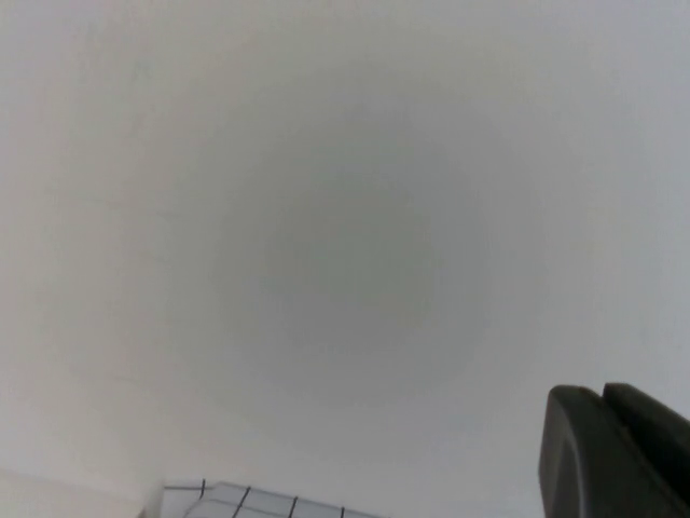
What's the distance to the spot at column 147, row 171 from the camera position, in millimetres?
Approximately 644 mm.

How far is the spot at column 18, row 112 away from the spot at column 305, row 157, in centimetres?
Approximately 28.6 cm.

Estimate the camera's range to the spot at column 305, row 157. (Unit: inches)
Approximately 24.9 in.

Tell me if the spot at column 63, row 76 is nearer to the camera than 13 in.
No.

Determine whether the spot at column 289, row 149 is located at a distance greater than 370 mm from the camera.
Yes.

